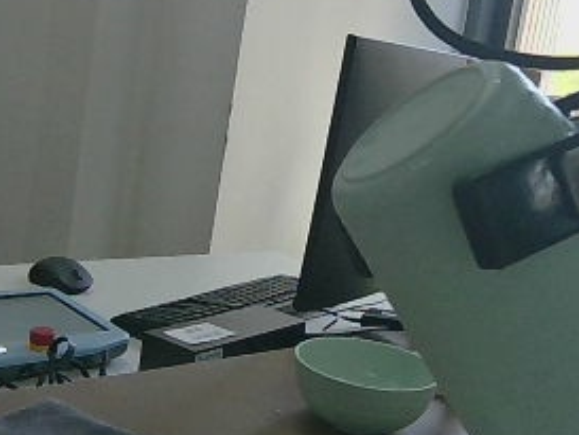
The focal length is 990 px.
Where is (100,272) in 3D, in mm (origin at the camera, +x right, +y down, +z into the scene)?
(-314, 92, 1669)

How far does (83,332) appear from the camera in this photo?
125.6 centimetres

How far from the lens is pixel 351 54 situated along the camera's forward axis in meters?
1.08

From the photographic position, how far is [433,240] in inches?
11.46

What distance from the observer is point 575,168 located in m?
0.27

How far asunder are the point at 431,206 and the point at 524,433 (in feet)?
0.26

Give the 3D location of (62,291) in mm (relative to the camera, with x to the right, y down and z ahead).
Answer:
(-343, 112, 1520)

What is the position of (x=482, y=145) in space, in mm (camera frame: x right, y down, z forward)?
(56, -21, 281)

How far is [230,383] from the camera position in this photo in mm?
948

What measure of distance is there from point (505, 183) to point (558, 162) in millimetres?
16

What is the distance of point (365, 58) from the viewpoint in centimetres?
109.5

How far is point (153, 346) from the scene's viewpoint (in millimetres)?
1176

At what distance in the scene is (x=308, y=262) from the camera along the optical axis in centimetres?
111.7

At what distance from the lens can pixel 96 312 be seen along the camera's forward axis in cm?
144.4

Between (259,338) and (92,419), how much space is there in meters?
0.47
